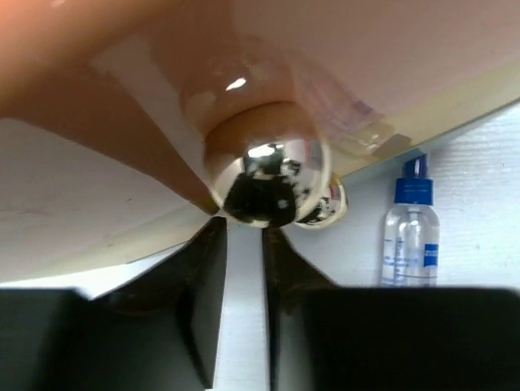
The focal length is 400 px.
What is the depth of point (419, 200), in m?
0.24
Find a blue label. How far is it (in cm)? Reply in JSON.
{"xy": [431, 250], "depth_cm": 23.3}
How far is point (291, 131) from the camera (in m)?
0.09
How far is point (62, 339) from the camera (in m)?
0.04
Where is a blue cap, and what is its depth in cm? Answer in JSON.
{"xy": [413, 189], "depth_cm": 24.1}
